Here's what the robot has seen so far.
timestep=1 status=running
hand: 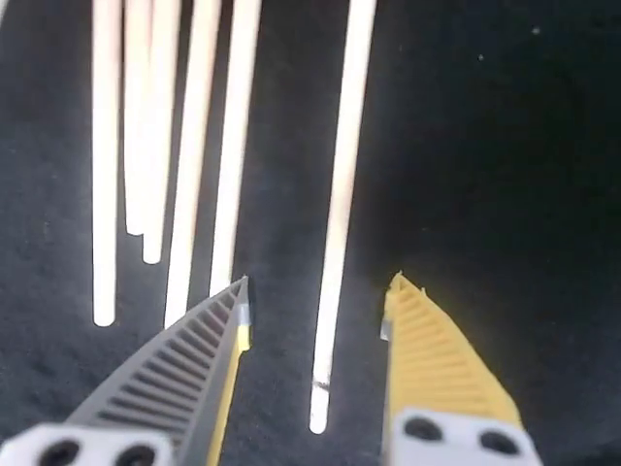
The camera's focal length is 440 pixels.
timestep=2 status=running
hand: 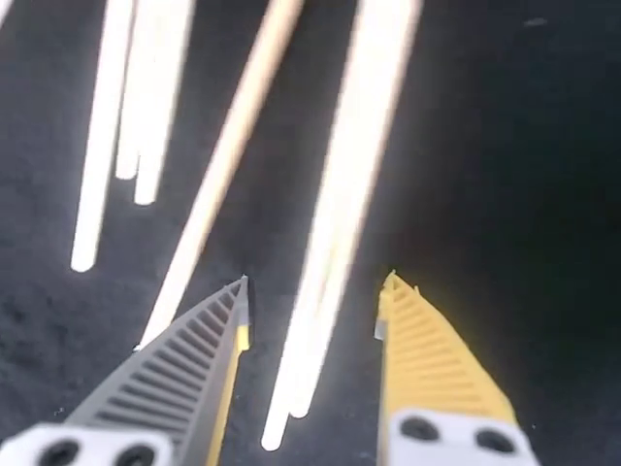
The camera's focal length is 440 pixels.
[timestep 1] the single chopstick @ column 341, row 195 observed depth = 128 millimeters.
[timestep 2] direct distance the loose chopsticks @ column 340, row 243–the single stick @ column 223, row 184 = 39 millimeters.
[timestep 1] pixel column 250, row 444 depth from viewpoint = 164 millimeters.
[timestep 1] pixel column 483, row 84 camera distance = 116 millimeters.
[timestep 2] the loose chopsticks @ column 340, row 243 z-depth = 133 millimeters.
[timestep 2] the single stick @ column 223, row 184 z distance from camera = 133 millimeters.
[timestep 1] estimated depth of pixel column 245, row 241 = 135 millimeters.
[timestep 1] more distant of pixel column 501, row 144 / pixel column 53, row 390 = Pixel column 53, row 390.
